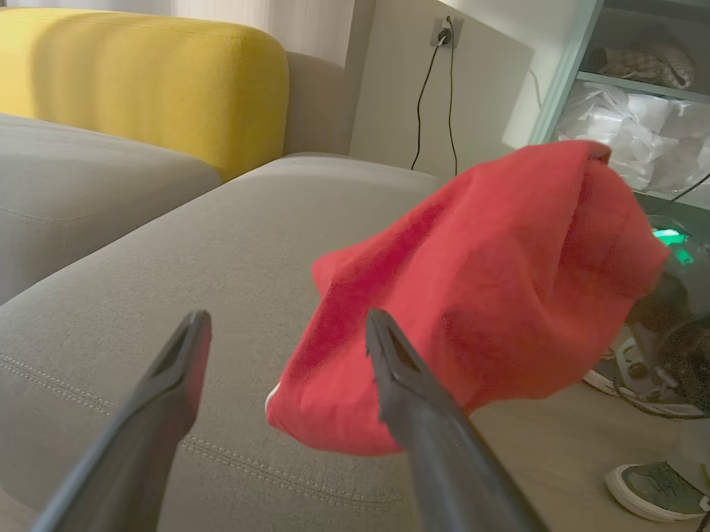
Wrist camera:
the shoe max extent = 15 cm
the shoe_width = 10 cm
